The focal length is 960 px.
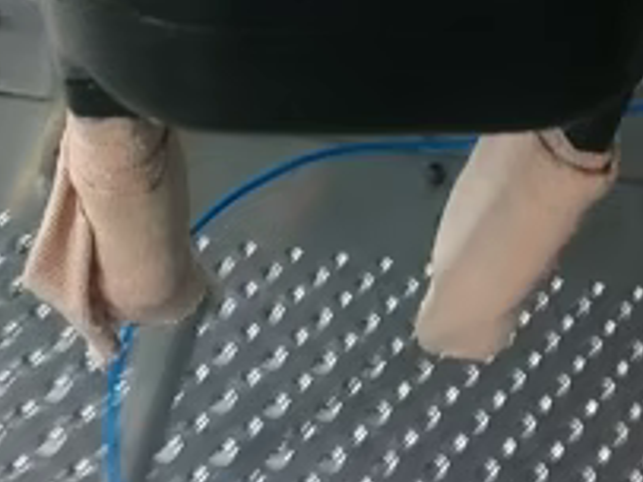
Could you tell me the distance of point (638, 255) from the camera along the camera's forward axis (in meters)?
0.459

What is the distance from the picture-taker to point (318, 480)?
0.344m

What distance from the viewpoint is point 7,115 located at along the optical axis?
404mm

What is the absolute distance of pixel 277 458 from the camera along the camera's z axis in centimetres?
34.5

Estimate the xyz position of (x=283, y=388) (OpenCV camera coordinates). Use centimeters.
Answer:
(-1.4, 5.6, 36.3)

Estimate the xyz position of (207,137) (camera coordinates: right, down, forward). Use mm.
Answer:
(-51, -46, 428)

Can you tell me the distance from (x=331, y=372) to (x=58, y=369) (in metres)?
0.103

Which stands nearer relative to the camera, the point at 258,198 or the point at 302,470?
the point at 302,470

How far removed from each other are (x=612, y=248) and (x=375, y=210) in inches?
4.56

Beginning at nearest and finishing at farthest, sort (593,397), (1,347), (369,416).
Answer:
1. (1,347)
2. (369,416)
3. (593,397)

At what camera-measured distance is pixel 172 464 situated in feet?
1.091

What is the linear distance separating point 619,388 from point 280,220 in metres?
0.157

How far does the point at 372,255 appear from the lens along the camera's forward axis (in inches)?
16.31

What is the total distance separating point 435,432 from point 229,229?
117 mm

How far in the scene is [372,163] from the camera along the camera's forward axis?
447mm

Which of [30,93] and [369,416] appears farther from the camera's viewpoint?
[30,93]

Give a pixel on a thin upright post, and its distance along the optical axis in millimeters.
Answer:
[150, 423], 218 millimeters

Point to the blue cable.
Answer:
[327, 153]

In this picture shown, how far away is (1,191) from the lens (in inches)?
14.97
